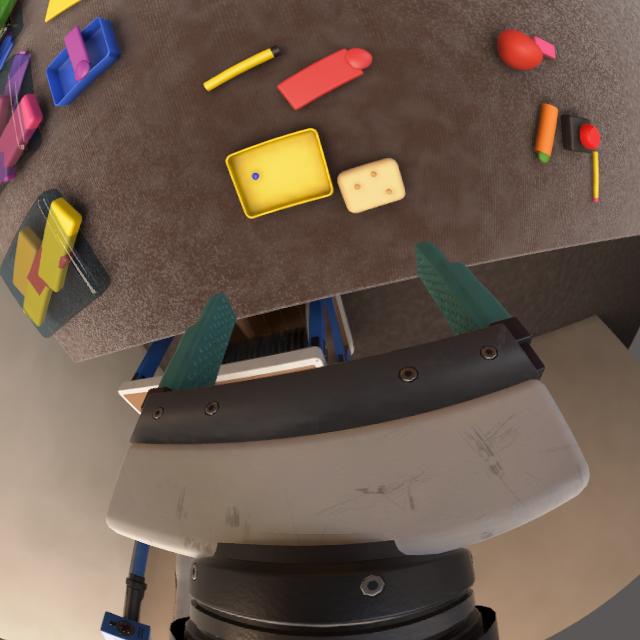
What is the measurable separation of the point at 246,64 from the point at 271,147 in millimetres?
131

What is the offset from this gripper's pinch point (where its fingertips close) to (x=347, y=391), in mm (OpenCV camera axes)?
(7, 38, -91)

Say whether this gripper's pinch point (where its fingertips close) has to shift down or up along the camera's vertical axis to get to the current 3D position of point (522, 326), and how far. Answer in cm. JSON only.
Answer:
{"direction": "down", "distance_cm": 2.4}

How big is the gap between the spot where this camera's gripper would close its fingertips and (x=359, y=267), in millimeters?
305

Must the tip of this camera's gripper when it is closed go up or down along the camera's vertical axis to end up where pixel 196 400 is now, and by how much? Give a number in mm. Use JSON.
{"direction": "down", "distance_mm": 44}

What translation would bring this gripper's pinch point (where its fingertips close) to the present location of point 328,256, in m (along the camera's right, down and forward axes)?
(0.014, -0.080, 0.278)

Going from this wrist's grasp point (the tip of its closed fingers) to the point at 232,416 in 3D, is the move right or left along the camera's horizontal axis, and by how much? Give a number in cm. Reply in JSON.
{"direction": "left", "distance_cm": 2.1}

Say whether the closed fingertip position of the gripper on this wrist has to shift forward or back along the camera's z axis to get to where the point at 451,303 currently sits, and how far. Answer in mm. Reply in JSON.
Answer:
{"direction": "back", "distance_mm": 49}

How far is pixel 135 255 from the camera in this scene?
0.409 m

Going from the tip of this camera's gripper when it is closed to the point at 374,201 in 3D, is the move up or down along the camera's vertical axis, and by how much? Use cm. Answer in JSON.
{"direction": "up", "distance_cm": 14.4}

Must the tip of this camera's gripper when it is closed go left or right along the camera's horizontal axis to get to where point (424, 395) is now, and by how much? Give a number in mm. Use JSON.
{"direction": "right", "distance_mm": 22}

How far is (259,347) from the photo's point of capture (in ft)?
3.011

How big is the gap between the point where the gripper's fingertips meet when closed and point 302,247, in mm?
285

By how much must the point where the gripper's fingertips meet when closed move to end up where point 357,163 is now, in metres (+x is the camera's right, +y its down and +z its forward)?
(0.053, -0.200, 0.190)

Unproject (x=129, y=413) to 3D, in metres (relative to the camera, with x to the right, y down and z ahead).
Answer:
(-1.126, 0.552, 1.274)

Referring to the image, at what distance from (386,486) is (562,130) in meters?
0.593

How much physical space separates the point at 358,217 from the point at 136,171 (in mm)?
367

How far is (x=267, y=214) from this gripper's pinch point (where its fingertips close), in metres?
0.282

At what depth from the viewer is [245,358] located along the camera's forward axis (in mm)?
894

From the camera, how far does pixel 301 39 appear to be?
0.738 feet
